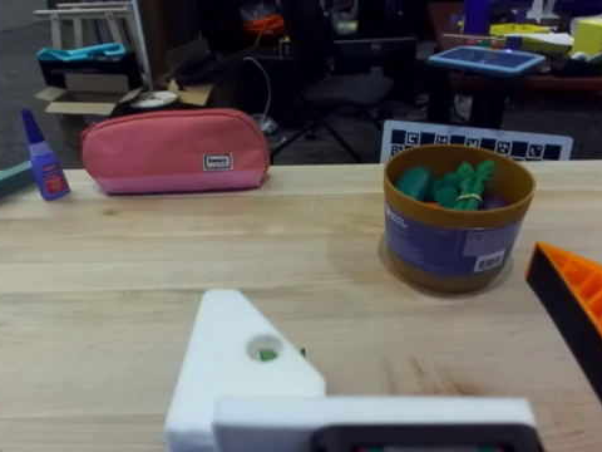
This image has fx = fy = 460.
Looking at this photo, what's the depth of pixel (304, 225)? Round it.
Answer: Roughly 0.54 meters.
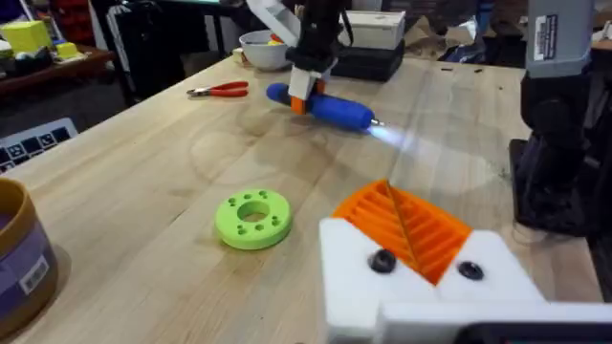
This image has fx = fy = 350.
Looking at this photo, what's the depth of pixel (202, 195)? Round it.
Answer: Roughly 0.47 meters.
